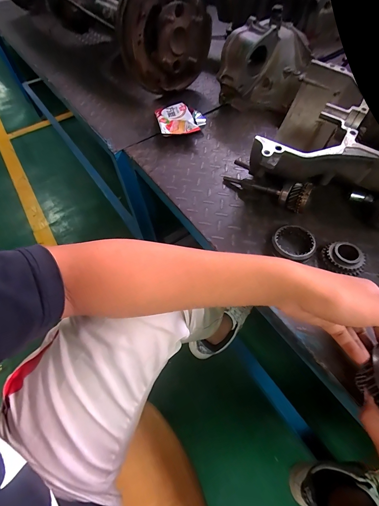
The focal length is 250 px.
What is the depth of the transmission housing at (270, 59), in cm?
63.0
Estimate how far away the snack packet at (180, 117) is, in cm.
63.5
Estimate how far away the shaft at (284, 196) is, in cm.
48.8
